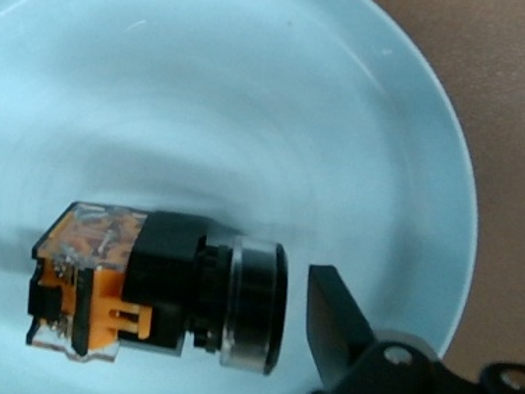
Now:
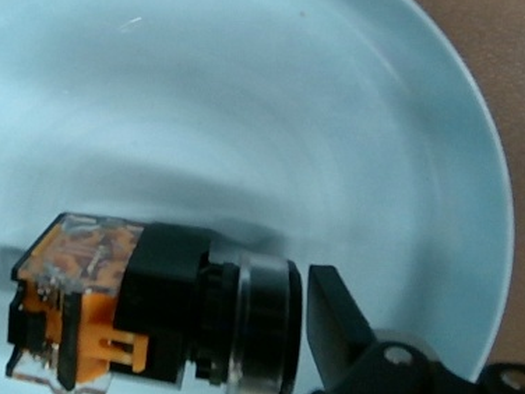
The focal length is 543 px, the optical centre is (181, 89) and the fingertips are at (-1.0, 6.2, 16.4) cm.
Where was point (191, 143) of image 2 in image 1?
[190, 138]
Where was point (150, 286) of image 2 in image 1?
[153, 264]
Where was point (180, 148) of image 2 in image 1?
[180, 143]
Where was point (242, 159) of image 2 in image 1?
[236, 153]
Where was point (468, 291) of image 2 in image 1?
[438, 273]
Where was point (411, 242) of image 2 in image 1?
[388, 229]
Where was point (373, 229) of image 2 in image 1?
[354, 217]
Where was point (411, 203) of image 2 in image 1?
[387, 193]
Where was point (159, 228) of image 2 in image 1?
[161, 215]
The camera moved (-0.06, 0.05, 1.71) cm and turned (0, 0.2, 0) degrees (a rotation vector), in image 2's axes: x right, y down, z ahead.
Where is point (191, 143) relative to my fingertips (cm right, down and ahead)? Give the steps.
In image 1: (190, 138)
Lens distortion: small
With the camera's turn undone = (190, 138) rotated by (0, -0.2, 0) degrees = (188, 138)
Parallax in y = 138 - 143 = -5 px, too small to triangulate
Estimated depth ≈ 14.4 cm
Right of the camera = (x - centre x) × depth / focal length = (191 - 181) × 14.4 / 543 = 0.3 cm
Down from the camera = (y - centre y) × depth / focal length = (143 - 89) × 14.4 / 543 = 1.4 cm
Offset = (right, down, depth) - fingertips = (0.3, 1.4, 14.4) - (-1.0, 6.2, 16.4) = (1.3, -4.8, -2.0) cm
Between the fingers? no
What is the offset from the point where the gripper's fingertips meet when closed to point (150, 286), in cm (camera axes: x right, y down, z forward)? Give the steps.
In image 1: (153, 264)
Lens distortion: small
With the camera's turn undone = (153, 264) rotated by (0, -0.2, 0) degrees = (151, 264)
Parallax in y = 264 - 286 = -22 px
Pixels from centre = 264 - 89 = 175 px
Depth = (focal length × move down - pixels from centre × move ahead) / parallax = (543 × 0.05 - 175 × 1.71) / (-22) = (27.15 - 299.25) / (-22) = -272.1 / (-22) = 12.4 cm
Right of the camera = (x - centre x) × depth / focal length = (150 - 181) × 12.4 / 543 = -0.7 cm
Down from the camera = (y - centre y) × depth / focal length = (286 - 89) × 12.4 / 543 = 4.5 cm
Offset = (right, down, depth) - fingertips = (-0.7, 4.5, 12.4) - (-1.0, 6.2, 16.4) = (0.3, -1.7, -4.0) cm
Between the fingers? no
